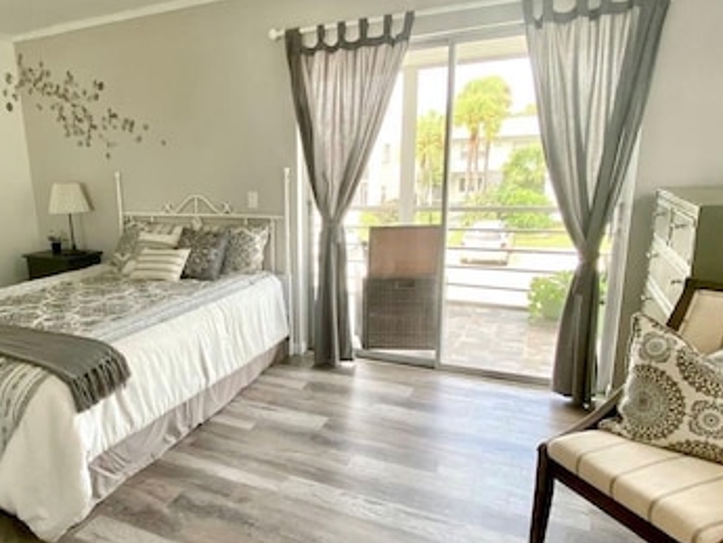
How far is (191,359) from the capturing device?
256 centimetres

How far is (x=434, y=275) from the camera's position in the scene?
3.60 metres

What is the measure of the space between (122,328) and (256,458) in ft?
2.92

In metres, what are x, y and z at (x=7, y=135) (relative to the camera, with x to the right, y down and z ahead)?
(-3.03, -1.17, 4.06)

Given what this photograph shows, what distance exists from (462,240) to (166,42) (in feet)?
8.28

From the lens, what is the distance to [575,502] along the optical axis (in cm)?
237

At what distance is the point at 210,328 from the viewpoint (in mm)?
2734

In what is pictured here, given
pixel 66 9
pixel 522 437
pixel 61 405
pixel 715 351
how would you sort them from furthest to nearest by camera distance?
pixel 66 9 → pixel 522 437 → pixel 715 351 → pixel 61 405

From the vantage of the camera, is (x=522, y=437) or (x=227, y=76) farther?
(x=227, y=76)

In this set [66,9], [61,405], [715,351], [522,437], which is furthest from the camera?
[66,9]

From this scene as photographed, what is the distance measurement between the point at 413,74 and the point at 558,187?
152 centimetres

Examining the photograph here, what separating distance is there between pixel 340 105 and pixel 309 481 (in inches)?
85.8

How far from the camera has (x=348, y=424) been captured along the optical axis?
113 inches

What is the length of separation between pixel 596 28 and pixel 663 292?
51.8 inches

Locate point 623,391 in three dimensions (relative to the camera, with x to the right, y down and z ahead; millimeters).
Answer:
(865, 419, 2101)

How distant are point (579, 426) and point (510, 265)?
250 centimetres

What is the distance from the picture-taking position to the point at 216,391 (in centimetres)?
288

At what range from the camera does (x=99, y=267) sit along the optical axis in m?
3.61

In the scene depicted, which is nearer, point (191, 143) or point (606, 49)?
point (606, 49)

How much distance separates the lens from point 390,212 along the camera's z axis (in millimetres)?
3947

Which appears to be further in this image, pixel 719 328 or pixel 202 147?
pixel 202 147

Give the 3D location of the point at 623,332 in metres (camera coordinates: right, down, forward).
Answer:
(1.34, 0.33, 3.26)

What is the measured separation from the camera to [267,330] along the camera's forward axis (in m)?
3.37
